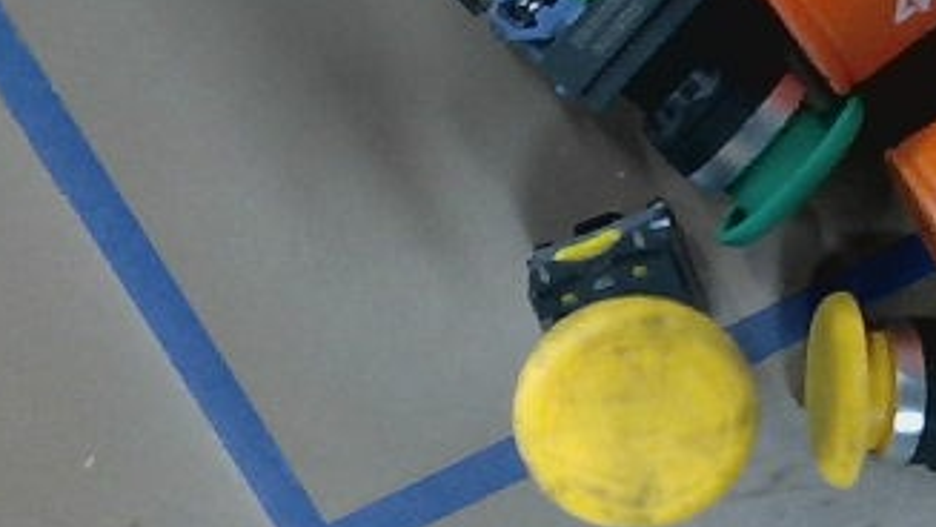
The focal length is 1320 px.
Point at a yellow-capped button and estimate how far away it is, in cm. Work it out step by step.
Pixel: (636, 413)
Opposite edges: (513, 412), (757, 412)
Span in the image = 757 − 513 = 244 px
True span ≈ 3.8 cm
Distance from the camera = focal length × true span / span in the image = 1320 × 3.8 / 244 = 20.6 cm
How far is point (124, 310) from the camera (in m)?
0.276
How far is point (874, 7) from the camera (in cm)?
22.4
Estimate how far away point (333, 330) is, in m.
0.279
